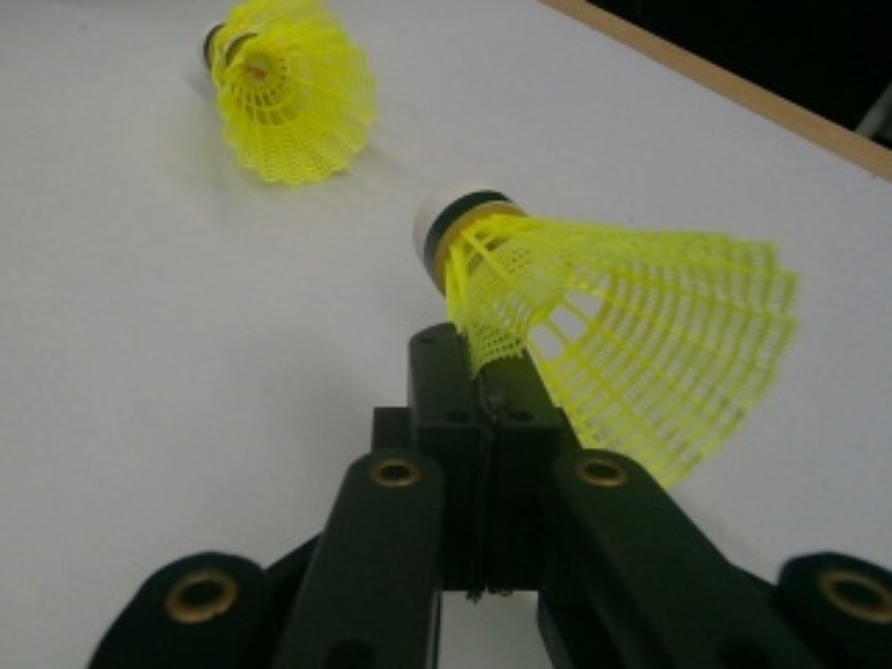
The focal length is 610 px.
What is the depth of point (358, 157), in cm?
27.4
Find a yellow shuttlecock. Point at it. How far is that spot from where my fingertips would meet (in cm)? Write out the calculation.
Where the fingertips would meet: pixel (456, 369), depth ≈ 11.2 cm
Yellow shuttlecock: pixel (288, 68), depth ≈ 26.2 cm
Ahead = object depth - fingertip depth = 26.2 - 11.2 = 15.0 cm
Right of the fingertips ≈ -6.1 cm
Down from the fingertips ≈ -12.2 cm
Distance = √(ahead² + right² + down²) = √(15.0² + (-6.1)² + (-12.2)²) = 20.3 cm
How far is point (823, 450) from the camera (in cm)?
19.9
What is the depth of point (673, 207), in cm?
28.3
